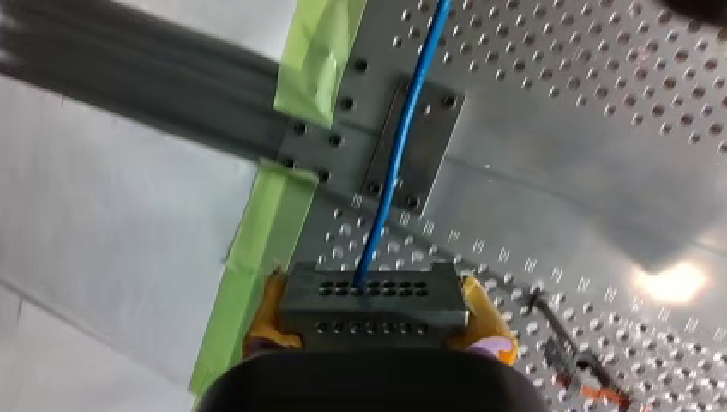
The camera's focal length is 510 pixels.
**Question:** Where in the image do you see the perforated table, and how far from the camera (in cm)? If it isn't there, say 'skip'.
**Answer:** [556, 129], 37.6 cm

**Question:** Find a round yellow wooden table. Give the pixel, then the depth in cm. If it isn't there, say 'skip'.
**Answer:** skip

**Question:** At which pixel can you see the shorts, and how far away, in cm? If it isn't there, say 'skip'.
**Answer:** skip

